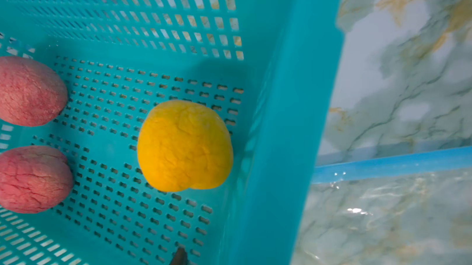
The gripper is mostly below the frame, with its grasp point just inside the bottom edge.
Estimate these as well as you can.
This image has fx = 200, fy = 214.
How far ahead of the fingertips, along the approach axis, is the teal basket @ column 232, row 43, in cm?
9.0cm

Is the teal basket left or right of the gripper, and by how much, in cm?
1.3cm to the right

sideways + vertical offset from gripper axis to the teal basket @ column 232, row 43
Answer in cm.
1.3cm to the right and 8.7cm up

